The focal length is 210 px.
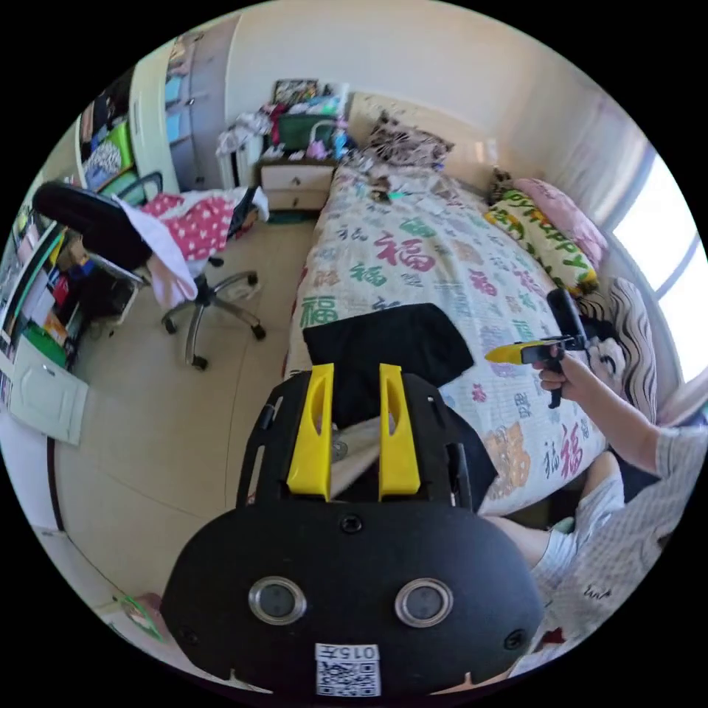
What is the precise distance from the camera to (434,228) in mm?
807

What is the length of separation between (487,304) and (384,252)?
1.368 ft

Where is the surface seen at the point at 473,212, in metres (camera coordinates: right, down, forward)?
(0.781, -1.006, 1.042)

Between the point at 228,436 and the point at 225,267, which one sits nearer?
the point at 228,436

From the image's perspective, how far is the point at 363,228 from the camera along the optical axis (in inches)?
27.95

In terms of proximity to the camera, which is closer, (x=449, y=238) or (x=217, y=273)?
(x=449, y=238)

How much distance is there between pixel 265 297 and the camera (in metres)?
1.092

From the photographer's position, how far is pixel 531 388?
484 millimetres

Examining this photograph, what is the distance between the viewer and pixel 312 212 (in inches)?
53.63

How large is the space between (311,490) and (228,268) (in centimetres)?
154.3

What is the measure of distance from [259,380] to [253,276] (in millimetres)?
630

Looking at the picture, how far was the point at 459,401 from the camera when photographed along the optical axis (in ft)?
1.451

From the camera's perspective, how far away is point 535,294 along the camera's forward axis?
761 millimetres

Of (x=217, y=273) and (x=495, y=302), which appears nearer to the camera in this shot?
(x=495, y=302)

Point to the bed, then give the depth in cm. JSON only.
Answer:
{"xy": [412, 244], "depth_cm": 70.8}

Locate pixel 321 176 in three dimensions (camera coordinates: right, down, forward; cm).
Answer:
(-26.6, -136.7, 114.8)

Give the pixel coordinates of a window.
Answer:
(667, 273)

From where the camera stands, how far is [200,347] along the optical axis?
35.49 inches

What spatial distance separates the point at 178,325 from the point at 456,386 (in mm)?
1389
